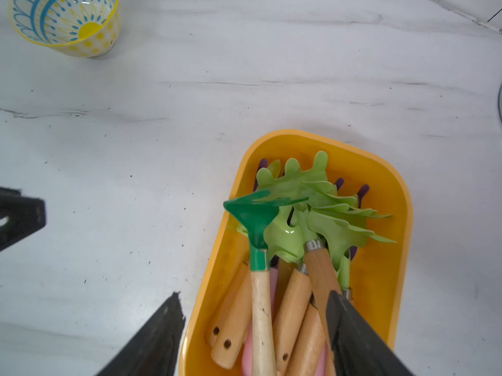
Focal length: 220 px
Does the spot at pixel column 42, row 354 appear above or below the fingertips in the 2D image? below
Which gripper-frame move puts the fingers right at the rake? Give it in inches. 0.0 right, 3.1 down and 2.1 forward
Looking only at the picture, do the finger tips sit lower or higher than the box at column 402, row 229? lower
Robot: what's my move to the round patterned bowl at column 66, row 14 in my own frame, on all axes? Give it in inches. 10.7 left, 5.6 up and 12.2 forward
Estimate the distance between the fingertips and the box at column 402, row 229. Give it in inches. 6.0
